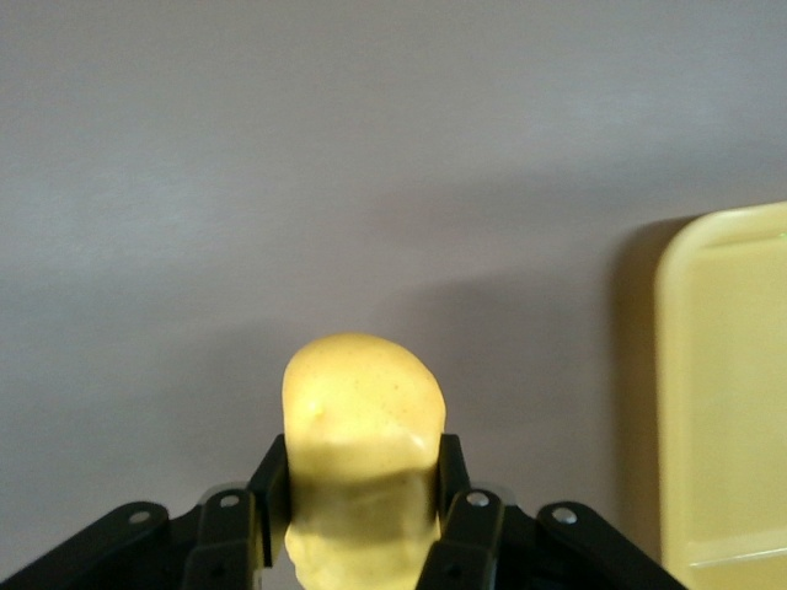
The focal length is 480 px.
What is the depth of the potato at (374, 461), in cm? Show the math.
Physical size: about 4.4 cm
Opposite edges: (288, 461), (437, 461)
Size in the image = 437 - 288 = 149 px
Distance = focal length * physical size / size in the image = 480 * 4.4 / 149 = 14.2 cm
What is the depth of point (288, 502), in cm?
14.5
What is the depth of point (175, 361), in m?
0.260
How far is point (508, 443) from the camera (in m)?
0.280
